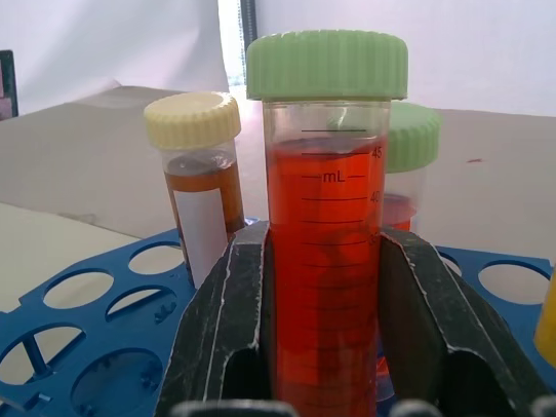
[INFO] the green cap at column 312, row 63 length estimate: 31 millimeters
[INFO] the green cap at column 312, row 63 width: 11 millimeters
